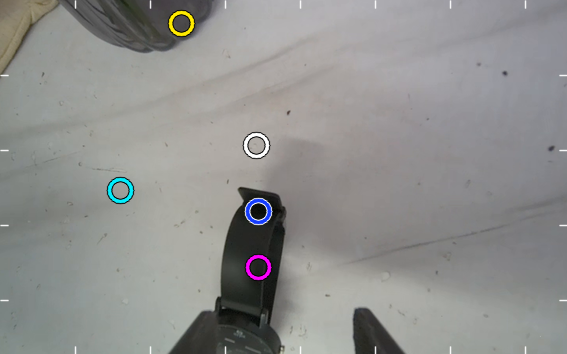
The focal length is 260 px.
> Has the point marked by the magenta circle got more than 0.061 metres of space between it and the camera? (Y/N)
Y.
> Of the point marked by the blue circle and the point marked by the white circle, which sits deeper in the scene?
point marked by the white circle
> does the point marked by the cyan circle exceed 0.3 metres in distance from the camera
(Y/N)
N.
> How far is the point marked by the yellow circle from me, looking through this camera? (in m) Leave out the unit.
0.163
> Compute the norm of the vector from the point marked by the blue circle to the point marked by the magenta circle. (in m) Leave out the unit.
0.025
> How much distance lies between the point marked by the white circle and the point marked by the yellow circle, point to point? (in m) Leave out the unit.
0.085
